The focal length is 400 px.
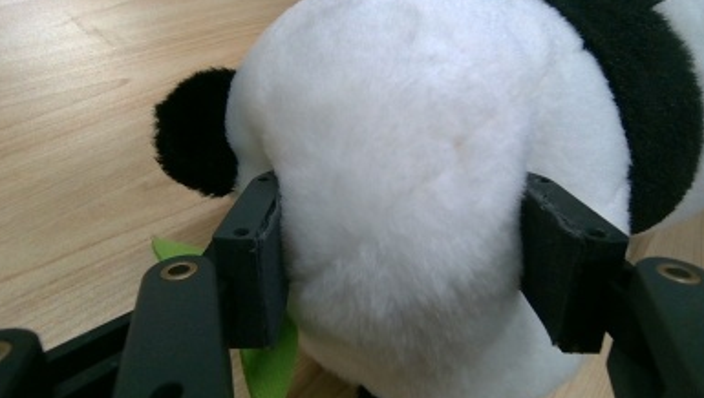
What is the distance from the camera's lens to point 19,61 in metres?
0.175

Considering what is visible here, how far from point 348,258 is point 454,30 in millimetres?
62

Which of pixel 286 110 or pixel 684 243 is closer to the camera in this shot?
pixel 286 110

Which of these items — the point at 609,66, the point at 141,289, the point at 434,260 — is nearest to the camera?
the point at 141,289

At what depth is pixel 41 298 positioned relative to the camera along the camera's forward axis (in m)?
0.128

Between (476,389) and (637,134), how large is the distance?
8.9 cm

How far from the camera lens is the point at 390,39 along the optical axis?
9.7cm

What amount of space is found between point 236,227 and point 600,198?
0.324 feet

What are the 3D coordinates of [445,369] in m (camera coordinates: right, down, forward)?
(0.023, 0.043, 0.099)

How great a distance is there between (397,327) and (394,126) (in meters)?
0.048

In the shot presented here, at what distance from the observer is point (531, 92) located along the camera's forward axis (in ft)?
0.334

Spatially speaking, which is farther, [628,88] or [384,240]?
[628,88]

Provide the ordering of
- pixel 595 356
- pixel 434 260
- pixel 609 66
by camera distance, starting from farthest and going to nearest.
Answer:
1. pixel 595 356
2. pixel 609 66
3. pixel 434 260

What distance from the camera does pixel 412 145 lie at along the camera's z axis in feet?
0.305

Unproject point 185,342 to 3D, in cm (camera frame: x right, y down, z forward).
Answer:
(-2.3, 2.0, 5.4)

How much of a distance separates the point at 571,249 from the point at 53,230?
16.1cm

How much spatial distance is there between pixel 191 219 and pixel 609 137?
14.8 centimetres

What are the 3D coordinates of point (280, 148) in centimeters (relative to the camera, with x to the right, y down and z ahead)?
(-1.8, -1.3, 9.9)

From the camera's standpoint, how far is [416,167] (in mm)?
93

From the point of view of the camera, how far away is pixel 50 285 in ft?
0.430

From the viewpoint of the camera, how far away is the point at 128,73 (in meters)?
0.189

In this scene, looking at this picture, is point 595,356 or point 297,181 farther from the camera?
point 595,356

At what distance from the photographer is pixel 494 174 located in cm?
9.0
